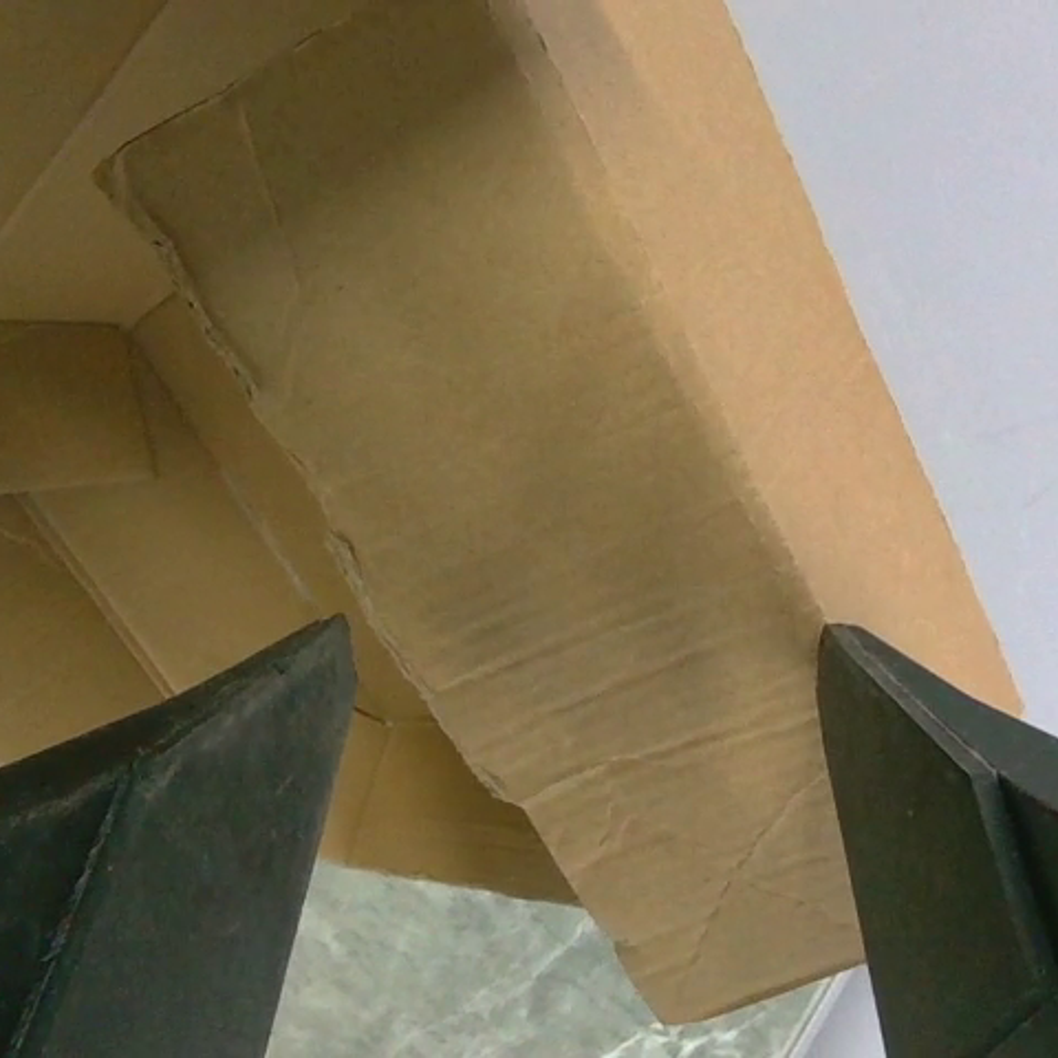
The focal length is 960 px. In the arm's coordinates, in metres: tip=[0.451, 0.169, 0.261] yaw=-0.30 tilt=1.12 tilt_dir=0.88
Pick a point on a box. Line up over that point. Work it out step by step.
Box: at (523, 428)
Going straight down, the gripper lands at: (566, 644)
Offset right in the picture ≈ -0.012 m
Offset up in the picture ≈ 0.033 m
Picture right, in the arm's axes = (cos(yaw), sin(yaw)) = (cos(-0.30), sin(-0.30)) = (0.955, -0.296)
Picture up, in the arm's axes = (-sin(yaw), cos(yaw)) = (0.296, 0.955)
Move = offset right · picture right + offset up · picture up = -0.012 · (0.955, -0.296) + 0.033 · (0.296, 0.955) = (-0.002, 0.035) m
Goal = tip + move = (0.451, 0.169) + (-0.002, 0.035) = (0.449, 0.204) m
Length of the move = √((-0.002)² + 0.035²) = 0.035 m
Lined up before the move (within 0.02 m)? 0.035 ≥ 0.02, so no
